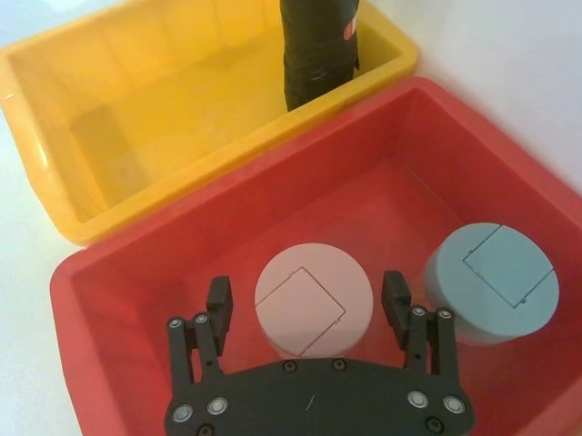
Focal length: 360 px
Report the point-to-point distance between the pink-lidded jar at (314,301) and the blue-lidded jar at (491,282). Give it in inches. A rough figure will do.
about 3 in
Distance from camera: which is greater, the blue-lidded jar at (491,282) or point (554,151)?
point (554,151)
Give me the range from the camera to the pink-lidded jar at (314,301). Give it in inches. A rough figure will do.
about 6 in
